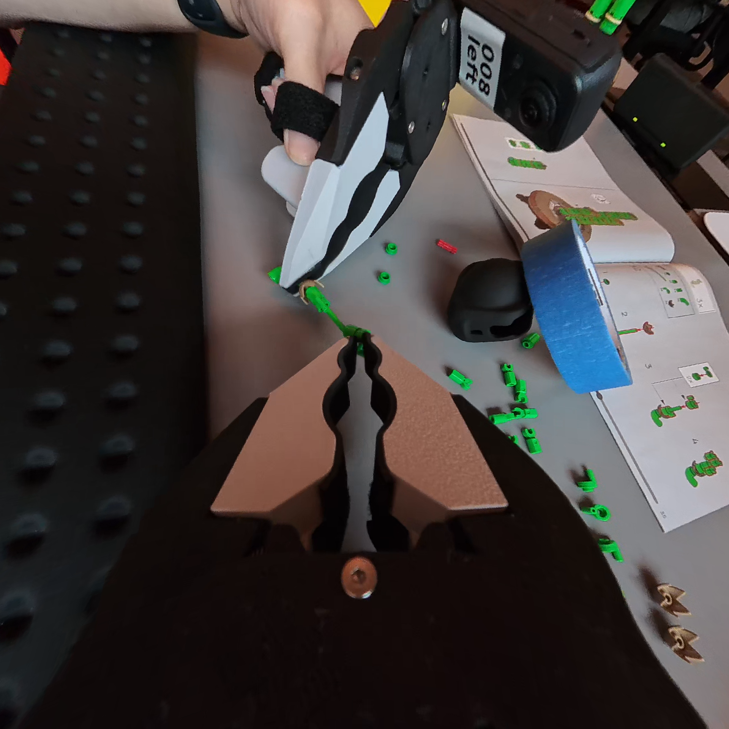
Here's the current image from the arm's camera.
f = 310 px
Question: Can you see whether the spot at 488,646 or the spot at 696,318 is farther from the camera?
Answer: The spot at 696,318.

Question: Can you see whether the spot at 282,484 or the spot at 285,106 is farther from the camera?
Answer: The spot at 285,106.

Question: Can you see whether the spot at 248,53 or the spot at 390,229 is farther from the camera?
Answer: The spot at 248,53.

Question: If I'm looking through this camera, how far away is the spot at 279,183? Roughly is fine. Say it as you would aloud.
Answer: Seventeen centimetres.

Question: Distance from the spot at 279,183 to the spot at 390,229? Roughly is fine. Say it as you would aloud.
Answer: Nine centimetres.

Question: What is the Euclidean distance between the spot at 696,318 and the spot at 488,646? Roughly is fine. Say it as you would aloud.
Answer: Thirty-five centimetres.

